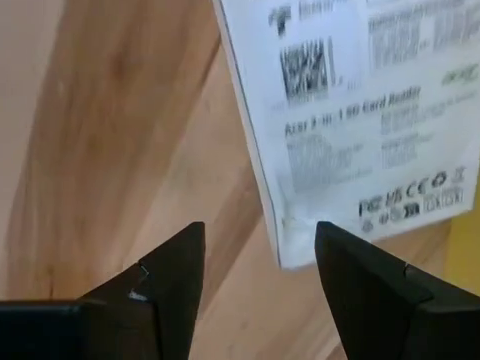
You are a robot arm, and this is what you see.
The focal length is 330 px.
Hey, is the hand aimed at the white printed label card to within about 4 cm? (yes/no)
no
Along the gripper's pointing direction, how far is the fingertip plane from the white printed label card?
Around 0.7 cm forward.
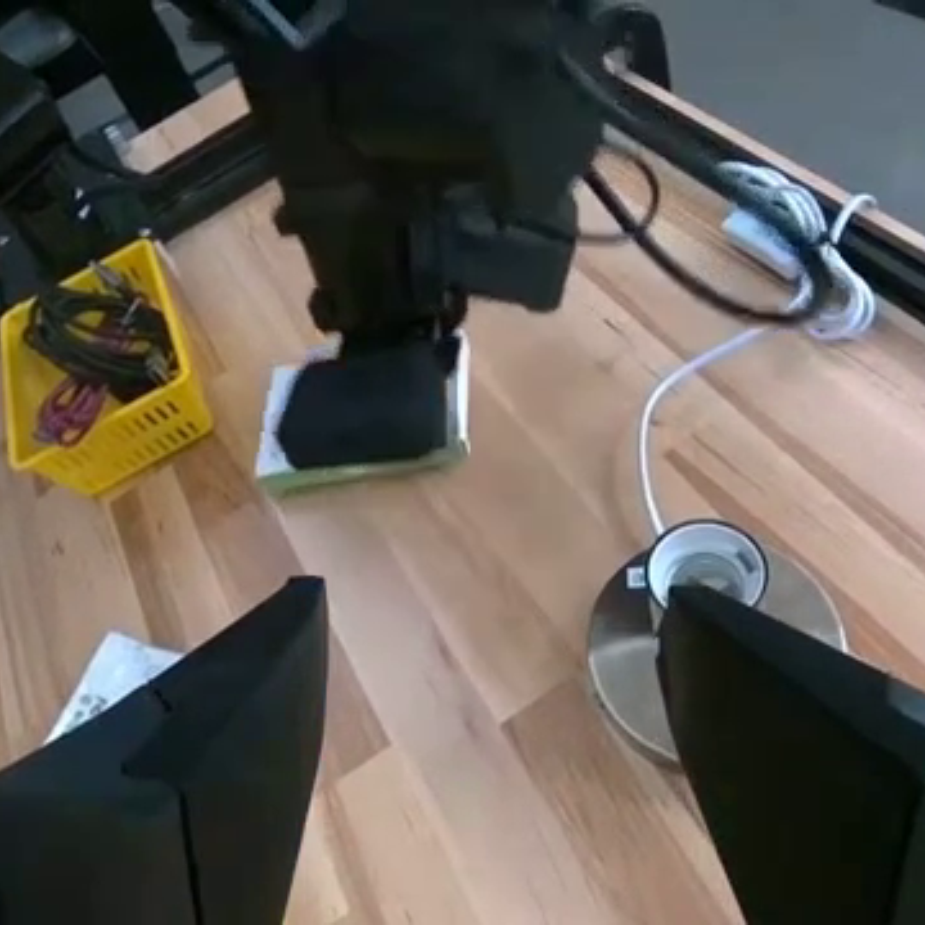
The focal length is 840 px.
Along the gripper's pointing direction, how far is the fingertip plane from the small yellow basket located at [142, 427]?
Around 36.1 cm forward.
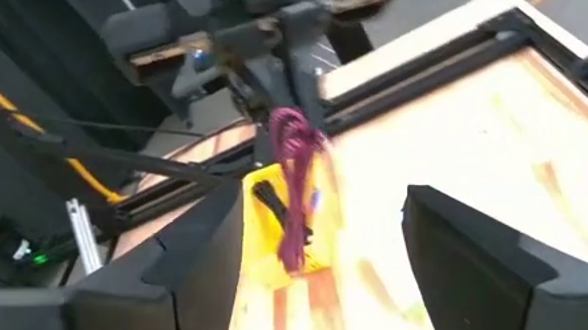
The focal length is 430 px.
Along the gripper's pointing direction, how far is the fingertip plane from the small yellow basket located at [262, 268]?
Around 30.5 cm forward.
